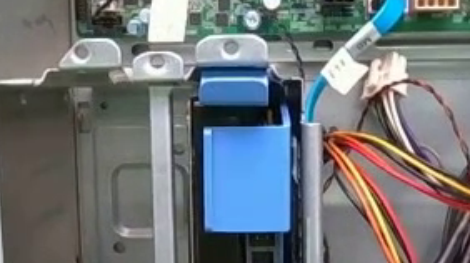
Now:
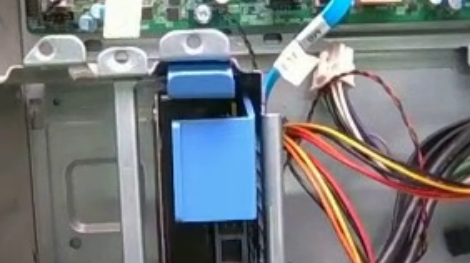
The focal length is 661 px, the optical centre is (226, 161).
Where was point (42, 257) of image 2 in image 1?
[85, 260]
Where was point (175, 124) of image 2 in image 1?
[207, 130]
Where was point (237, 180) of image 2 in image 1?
[269, 190]
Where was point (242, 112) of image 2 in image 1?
[278, 120]
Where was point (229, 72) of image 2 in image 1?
[264, 79]
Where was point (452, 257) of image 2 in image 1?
out of view
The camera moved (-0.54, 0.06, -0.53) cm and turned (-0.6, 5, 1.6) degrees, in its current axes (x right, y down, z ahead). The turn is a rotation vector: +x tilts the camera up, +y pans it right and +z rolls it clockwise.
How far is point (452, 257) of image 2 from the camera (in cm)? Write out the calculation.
Match in image 1: out of view, so can't triangulate
Depth by eye ≈ 33.3 cm
